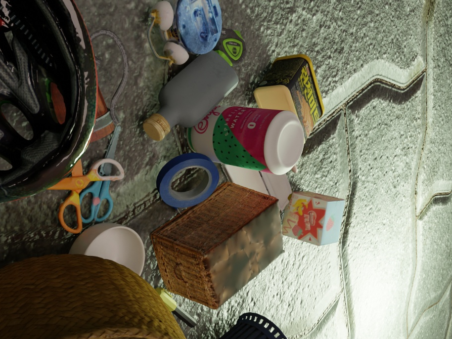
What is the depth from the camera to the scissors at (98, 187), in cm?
60.2
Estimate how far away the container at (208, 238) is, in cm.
72.1
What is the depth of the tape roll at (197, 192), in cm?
67.8
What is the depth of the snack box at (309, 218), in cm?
93.0
